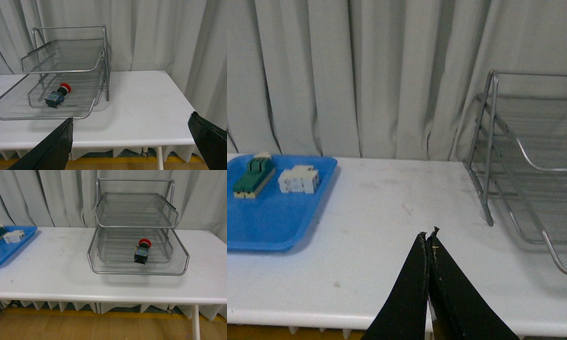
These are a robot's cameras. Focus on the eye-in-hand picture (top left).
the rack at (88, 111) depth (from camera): 14.6 in
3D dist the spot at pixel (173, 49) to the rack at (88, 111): 22.0 in
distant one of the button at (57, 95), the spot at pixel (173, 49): The spot at pixel (173, 49)
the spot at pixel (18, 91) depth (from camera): 17.0 in
